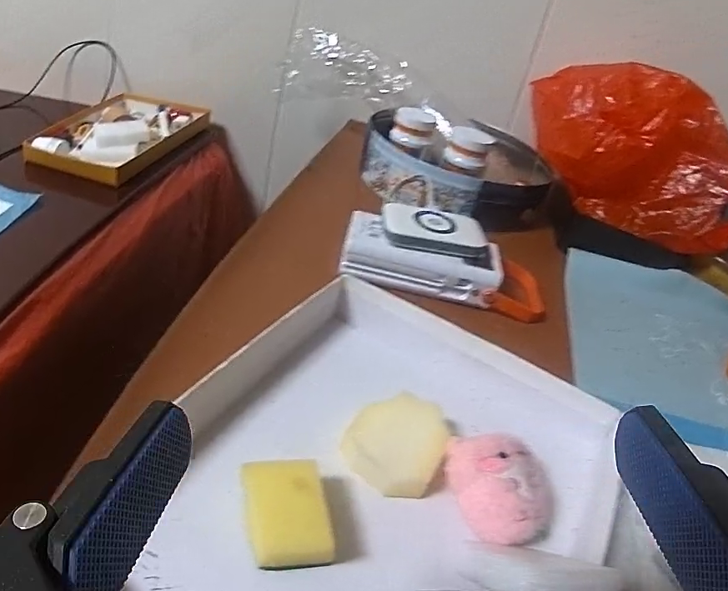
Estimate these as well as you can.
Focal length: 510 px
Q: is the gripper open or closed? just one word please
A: open
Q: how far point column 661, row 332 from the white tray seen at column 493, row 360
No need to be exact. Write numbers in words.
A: two hundred seventy-nine millimetres
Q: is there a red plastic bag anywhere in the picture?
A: yes, there is
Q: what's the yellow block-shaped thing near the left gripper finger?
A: it looks like a yellow sponge.
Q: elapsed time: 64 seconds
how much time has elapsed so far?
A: 64 seconds have elapsed.
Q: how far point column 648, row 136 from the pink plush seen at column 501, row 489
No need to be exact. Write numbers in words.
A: four hundred seventy-three millimetres
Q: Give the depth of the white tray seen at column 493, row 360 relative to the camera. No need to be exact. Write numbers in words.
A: three hundred eighty-two millimetres
